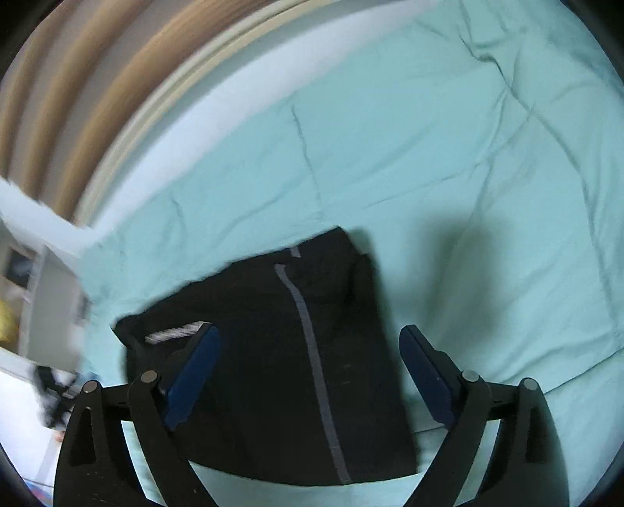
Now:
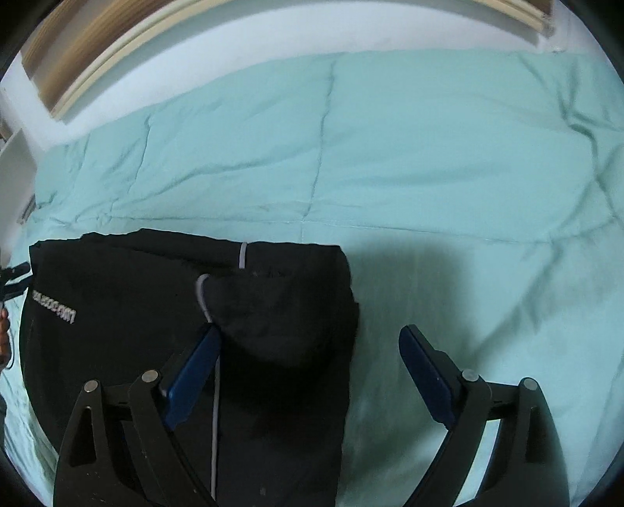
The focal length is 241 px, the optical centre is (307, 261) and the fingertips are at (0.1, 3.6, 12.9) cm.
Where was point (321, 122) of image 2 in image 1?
[304, 156]
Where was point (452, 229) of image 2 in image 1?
[415, 185]
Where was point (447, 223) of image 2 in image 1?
[411, 183]
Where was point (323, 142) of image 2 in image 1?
[312, 168]
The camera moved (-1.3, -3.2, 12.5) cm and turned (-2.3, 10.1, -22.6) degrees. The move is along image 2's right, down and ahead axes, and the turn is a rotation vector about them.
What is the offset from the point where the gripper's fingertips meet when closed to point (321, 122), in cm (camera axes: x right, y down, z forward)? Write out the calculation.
Match in image 1: (304, 156)
Lens distortion: too large to triangulate
Depth by eye ≈ 26.8 cm
Right of the camera ≈ 1.7 cm
Down from the camera ≈ -17.5 cm
From the fingertips = (right, down, depth) - fingertips = (1.7, -17.5, 26.8) - (0.1, 3.6, 12.9) = (1.6, -21.1, 13.9) cm
Would the fingertips close on that exact spot? no
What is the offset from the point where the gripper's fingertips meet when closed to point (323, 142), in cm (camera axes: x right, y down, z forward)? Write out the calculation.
Match in image 1: (312, 168)
Lens distortion: too large to triangulate
Depth by eye ≈ 26.4 cm
Right of the camera ≈ 1.9 cm
Down from the camera ≈ -14.2 cm
From the fingertips = (right, down, depth) - fingertips = (1.9, -14.2, 26.4) - (0.1, 3.6, 12.9) = (1.8, -17.8, 13.5) cm
Would the fingertips close on that exact spot? no
